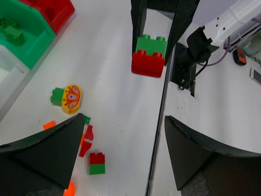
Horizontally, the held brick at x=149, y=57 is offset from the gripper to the right.
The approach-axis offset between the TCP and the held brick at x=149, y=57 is 49 mm.
